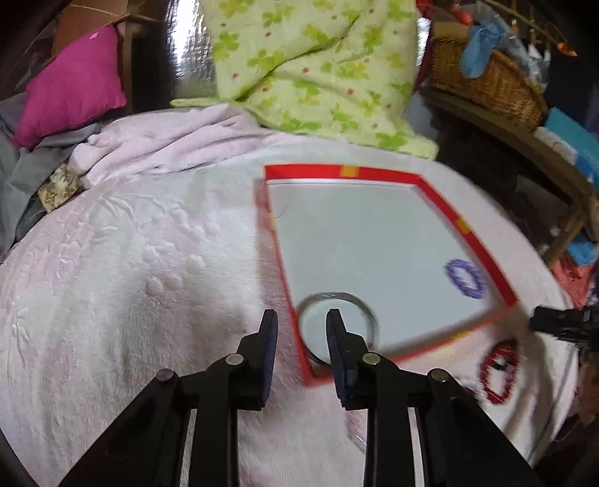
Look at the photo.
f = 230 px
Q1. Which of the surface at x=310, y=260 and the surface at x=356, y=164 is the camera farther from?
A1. surface at x=356, y=164

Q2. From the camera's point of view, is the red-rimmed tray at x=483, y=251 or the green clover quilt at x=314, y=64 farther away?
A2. green clover quilt

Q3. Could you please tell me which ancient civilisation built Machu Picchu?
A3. The Inca civilisation

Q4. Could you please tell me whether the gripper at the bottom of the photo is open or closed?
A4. It is open.

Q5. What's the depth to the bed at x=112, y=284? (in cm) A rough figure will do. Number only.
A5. 16

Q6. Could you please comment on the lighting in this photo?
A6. The bed is fairly well lit, while the edges and background are quite dark.

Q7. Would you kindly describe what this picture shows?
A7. A black gripper reaches over a pale, quilted bed where a red-rimmed tray holds a couple of rings or bangles, with pillows, bedding and a wicker basket in the background.

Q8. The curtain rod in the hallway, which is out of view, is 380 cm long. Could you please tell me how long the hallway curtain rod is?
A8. 380 cm

